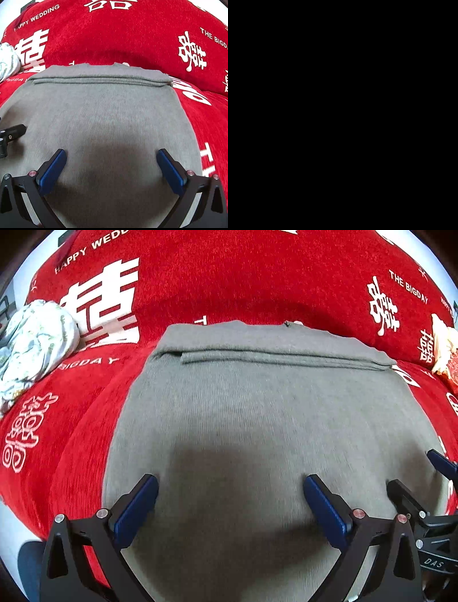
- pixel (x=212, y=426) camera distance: 141 mm
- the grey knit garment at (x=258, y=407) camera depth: 153 mm
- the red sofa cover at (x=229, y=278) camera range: 308 mm
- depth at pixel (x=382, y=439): 128 mm
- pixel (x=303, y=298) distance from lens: 324 mm
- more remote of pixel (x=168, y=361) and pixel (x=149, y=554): pixel (x=168, y=361)
